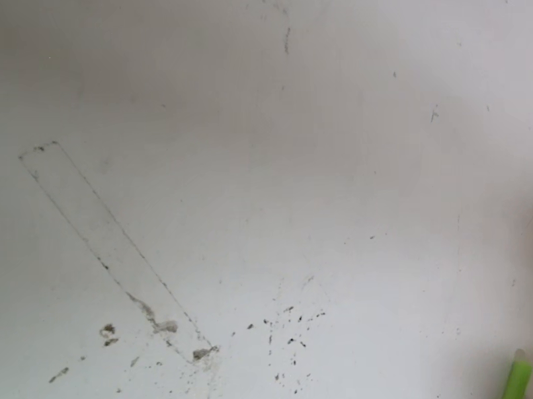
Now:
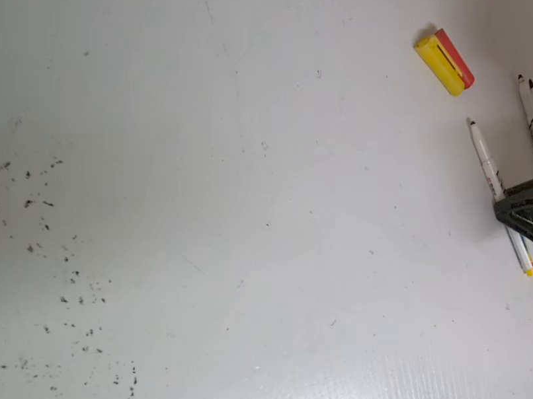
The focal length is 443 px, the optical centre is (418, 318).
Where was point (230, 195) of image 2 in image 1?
[421, 366]
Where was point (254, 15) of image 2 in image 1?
[486, 230]
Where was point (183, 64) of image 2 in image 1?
[428, 257]
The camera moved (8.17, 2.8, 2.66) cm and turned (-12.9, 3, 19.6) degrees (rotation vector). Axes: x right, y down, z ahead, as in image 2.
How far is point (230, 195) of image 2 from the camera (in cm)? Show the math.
Same point in image 1: (421, 366)
Lens distortion: small, but non-square pixels can throw off triangulation
Depth by eye ≈ 22.0 cm
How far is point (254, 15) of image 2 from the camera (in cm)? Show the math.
Same point in image 1: (486, 230)
Lens distortion: small, but non-square pixels can throw off triangulation
Depth by eye ≈ 22.4 cm
